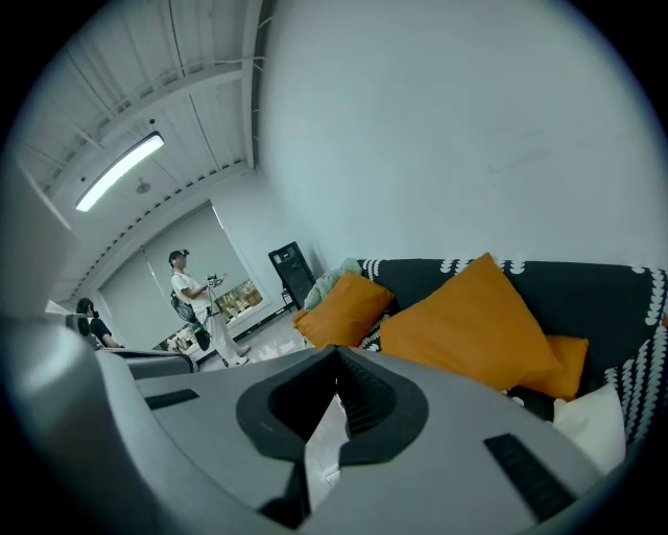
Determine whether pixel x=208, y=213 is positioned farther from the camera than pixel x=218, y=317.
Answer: Yes.
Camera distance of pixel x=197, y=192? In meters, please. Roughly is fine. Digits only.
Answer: 2.2
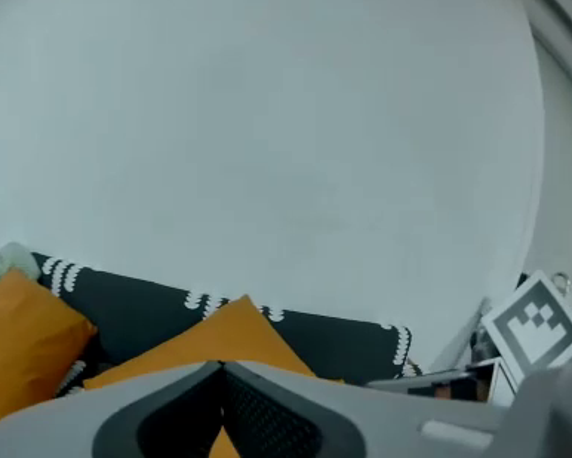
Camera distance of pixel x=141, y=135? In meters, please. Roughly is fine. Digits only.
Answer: 0.6
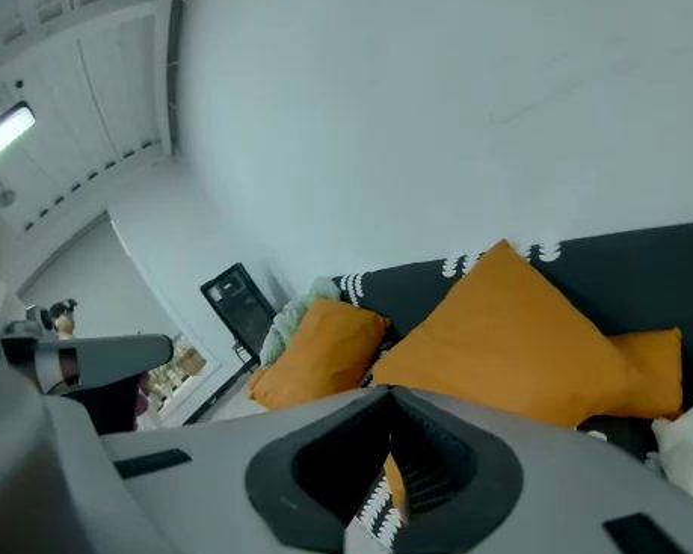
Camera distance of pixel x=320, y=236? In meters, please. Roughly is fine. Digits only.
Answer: 1.1
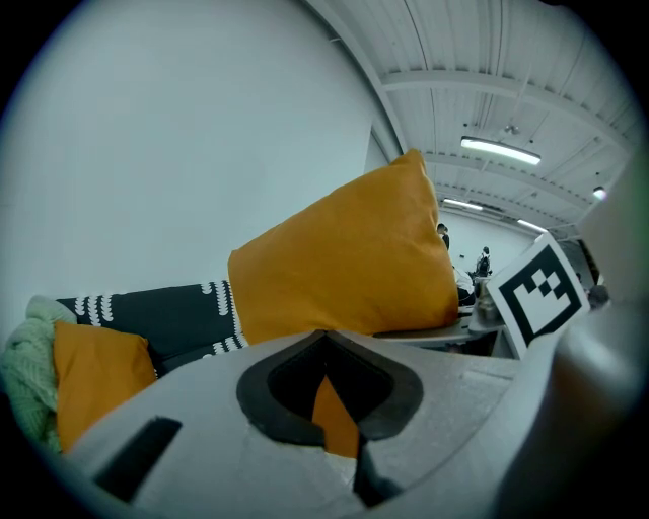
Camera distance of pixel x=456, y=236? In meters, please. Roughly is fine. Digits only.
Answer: 4.0
